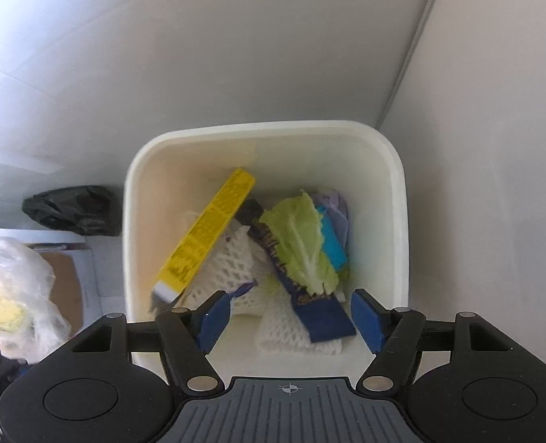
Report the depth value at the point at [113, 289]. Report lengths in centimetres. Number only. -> 64.5
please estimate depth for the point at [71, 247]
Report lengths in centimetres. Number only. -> 62.4
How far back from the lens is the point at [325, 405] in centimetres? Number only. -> 5.0
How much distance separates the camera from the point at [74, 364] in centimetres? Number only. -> 5.5
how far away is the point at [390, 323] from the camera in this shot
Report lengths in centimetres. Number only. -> 8.7
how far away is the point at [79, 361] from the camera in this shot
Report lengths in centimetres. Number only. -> 5.6
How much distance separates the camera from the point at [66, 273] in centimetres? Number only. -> 62.5
